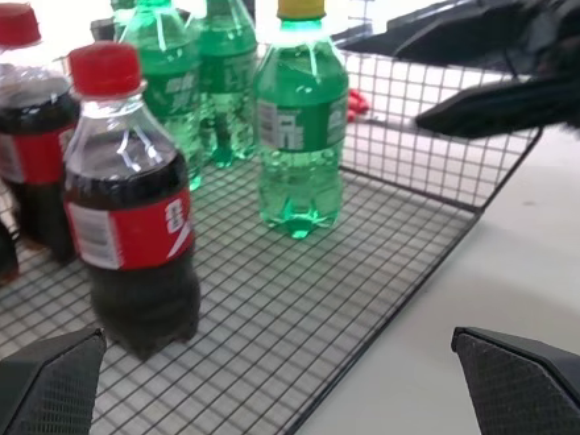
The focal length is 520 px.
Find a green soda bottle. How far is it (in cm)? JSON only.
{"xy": [301, 78], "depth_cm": 31.0}
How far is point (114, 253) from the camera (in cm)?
24.3
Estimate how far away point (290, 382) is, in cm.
27.4
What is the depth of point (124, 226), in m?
0.23
